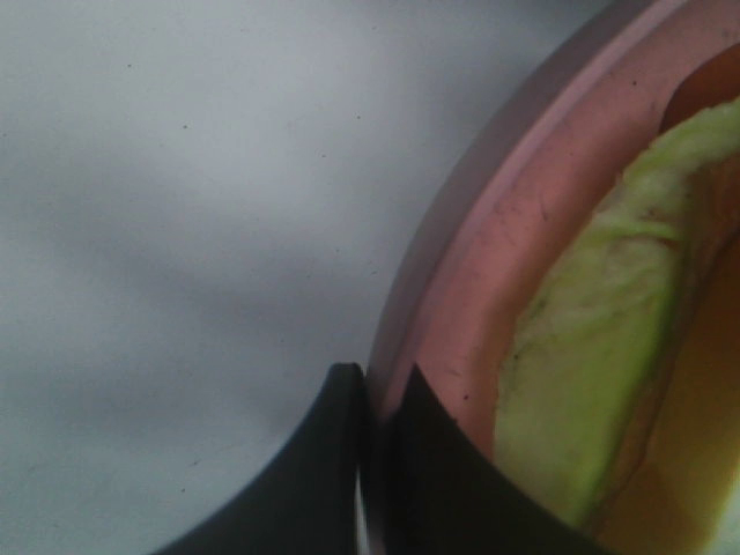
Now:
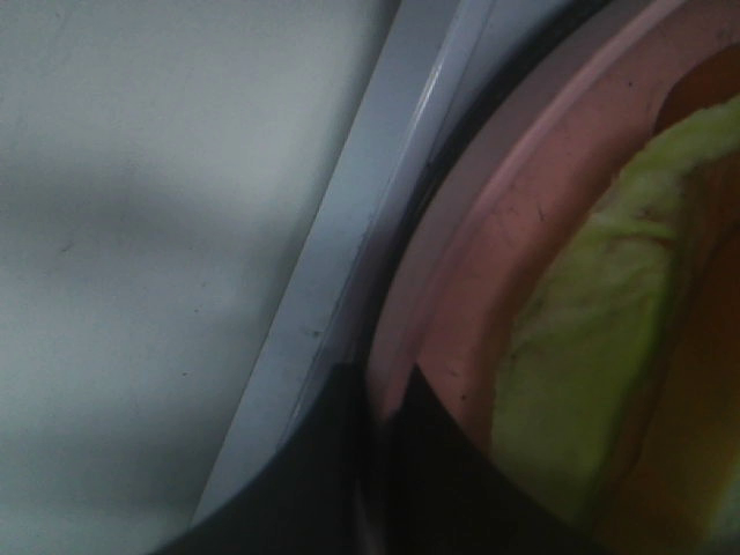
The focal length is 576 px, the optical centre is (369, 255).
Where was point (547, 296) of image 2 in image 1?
moved
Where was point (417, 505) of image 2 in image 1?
on the gripper
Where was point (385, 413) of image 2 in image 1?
on the gripper
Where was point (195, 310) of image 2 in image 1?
hidden
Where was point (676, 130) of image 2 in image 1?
moved
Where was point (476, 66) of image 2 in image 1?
out of view
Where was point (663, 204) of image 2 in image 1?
moved
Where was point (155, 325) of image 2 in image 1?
hidden
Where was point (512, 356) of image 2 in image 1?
moved
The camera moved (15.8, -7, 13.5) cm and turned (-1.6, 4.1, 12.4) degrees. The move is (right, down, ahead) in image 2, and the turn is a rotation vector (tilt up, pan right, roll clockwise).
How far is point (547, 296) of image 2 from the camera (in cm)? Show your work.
In image 1: it moved, so can't triangulate
Depth by eye ≈ 12.1 cm
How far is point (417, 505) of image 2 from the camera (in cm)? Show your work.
In image 1: it moves with the camera, so can't triangulate
Depth by eye ≈ 7.1 cm
